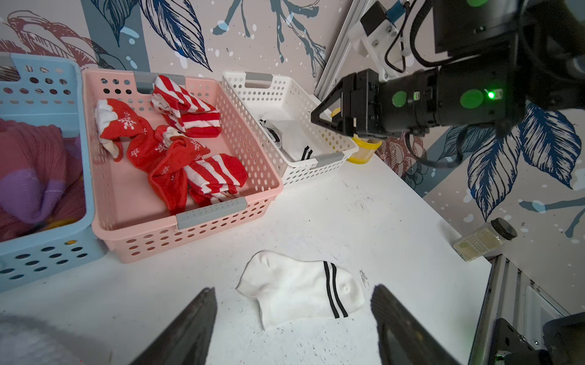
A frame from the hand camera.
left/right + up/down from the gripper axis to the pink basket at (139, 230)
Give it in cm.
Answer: Left: 14.6 cm, then down: 4.2 cm
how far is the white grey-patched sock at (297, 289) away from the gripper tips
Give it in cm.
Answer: About 22.6 cm
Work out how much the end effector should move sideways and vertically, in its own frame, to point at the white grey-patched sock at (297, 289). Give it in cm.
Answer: Right: 0.9 cm, then down: 18.1 cm
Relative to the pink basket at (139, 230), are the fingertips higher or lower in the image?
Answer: Lower
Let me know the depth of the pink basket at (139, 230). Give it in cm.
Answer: About 19.6 cm
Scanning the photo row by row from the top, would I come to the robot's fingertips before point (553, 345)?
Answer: Yes
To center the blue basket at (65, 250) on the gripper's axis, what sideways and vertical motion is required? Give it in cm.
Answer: Left: 21.7 cm, then down: 5.9 cm
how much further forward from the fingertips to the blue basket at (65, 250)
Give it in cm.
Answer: About 8.4 cm
